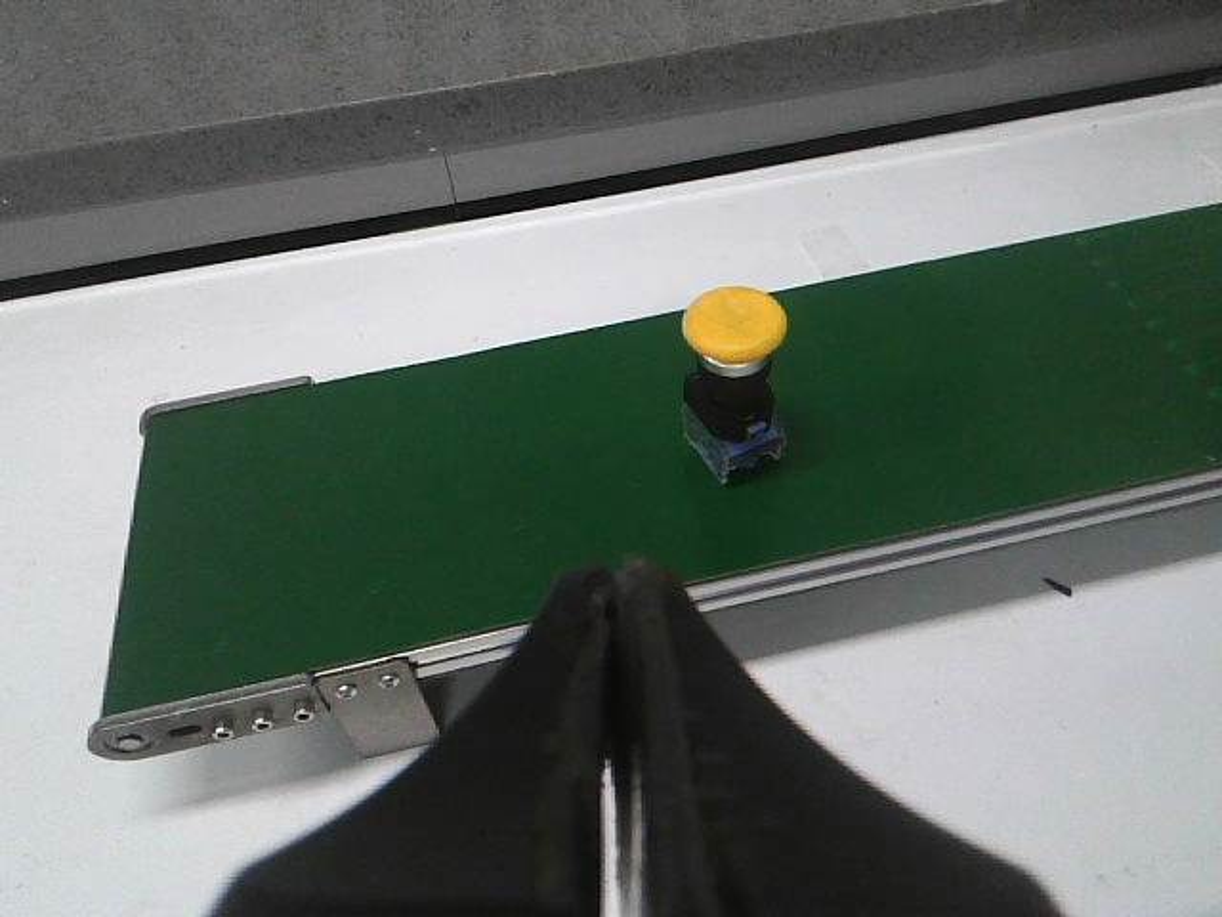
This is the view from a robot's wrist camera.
Relative to the camera, the yellow button at (736, 323) sits at a depth of 330 millimeters.
The breadth of the yellow button at (736, 323) is about 36 millimeters.
